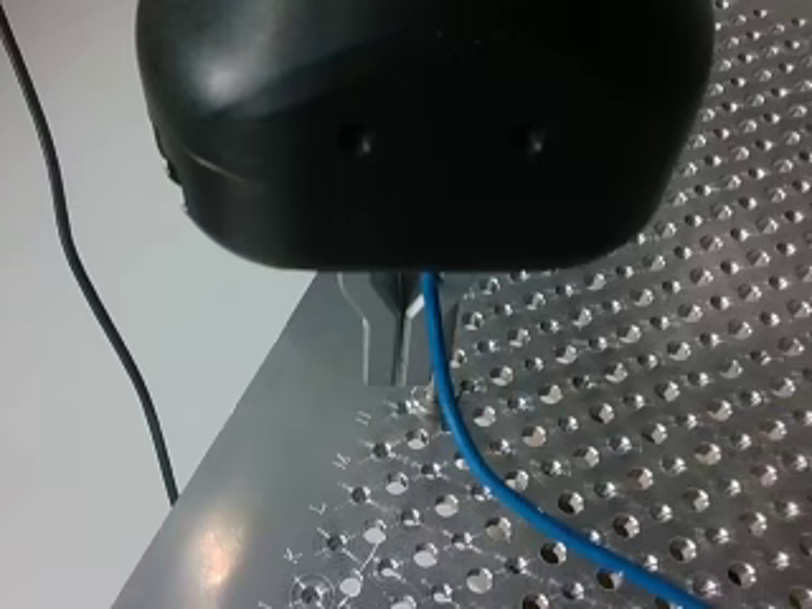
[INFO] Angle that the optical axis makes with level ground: 56 degrees
